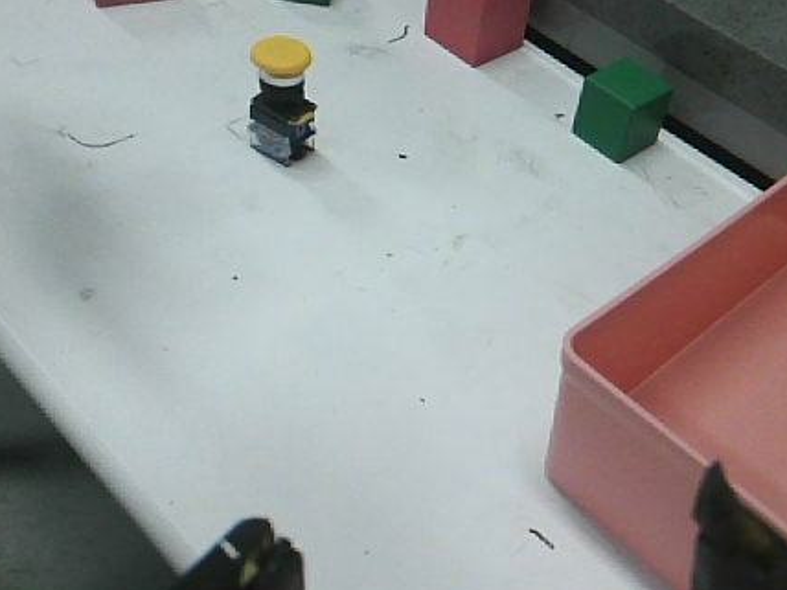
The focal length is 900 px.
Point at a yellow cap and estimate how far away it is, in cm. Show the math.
Position in the image: (282, 56)
Edge pixels: (251, 51), (310, 61)
Size in pixels = √((310 - 251)² + (61 - 51)²) = 60 px
Physical size ≈ 3.7 cm
Distance from the camera = focal length × physical size / size in pixels = 900 × 3.7 / 60 = 55.5 cm
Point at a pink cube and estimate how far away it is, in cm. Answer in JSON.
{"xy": [477, 6], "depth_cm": 69.4}
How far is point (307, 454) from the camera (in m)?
0.47
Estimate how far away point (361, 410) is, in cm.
49.0
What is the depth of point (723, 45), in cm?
63.6
